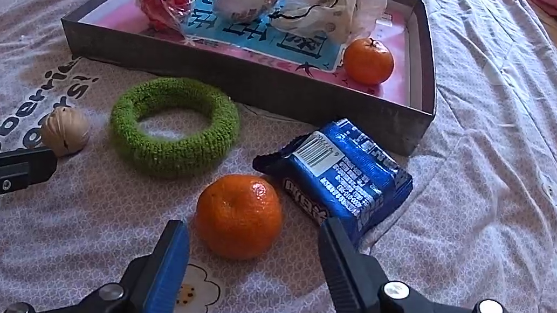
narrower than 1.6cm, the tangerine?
no
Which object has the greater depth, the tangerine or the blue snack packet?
the blue snack packet
